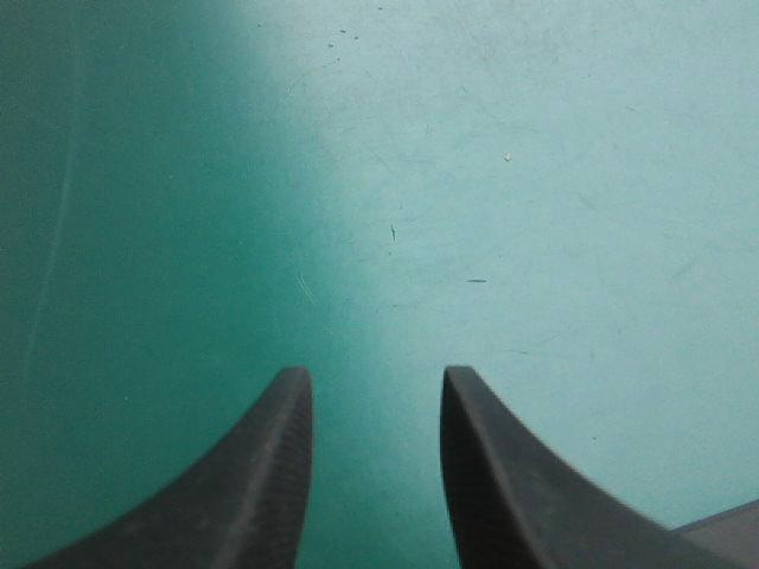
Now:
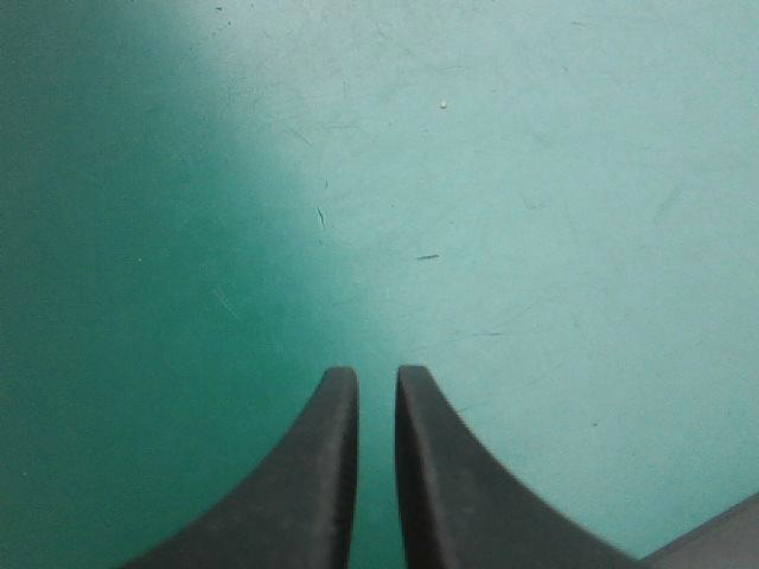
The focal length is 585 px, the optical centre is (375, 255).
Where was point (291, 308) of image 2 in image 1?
[358, 304]
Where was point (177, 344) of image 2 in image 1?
[260, 317]
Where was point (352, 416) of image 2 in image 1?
on the gripper
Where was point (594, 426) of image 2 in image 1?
[594, 439]
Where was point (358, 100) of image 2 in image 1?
[437, 142]
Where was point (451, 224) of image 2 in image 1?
[500, 257]
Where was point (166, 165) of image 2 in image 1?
[269, 169]
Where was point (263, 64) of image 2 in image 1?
[362, 99]
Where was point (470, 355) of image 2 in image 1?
[501, 366]
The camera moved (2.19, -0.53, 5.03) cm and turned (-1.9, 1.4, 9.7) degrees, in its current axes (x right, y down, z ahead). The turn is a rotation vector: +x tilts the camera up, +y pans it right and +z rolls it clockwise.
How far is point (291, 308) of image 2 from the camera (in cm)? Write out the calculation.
In image 1: (358, 304)
Lens distortion: small
With the camera's turn undone = (358, 304) rotated by (1.9, -1.4, -9.7) degrees = (351, 288)
Disparity in x = 351 - 291 = 60 px
Pixels from centre = 351 - 375 = -24 px
Depth = (focal length * move right - pixels from centre * move ahead) / disparity = (585 * 2.19 - (-24) * 5.03) / 60 = (1281.15 - (-120.72)) / 60 = 1401.87 / 60 = 23.4 cm
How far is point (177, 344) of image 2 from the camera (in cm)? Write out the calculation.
In image 1: (260, 317)
Lens distortion: small
With the camera's turn undone = (260, 317) rotated by (1.9, -1.4, -9.7) degrees = (256, 317)
Disparity in x = 256 - 177 = 79 px
Pixels from centre = 256 - 375 = -119 px
Depth = (focal length * move right - pixels from centre * move ahead) / disparity = (585 * 2.19 - (-119) * 5.03) / 79 = (1281.15 - (-598.57)) / 79 = 1879.72 / 79 = 23.8 cm
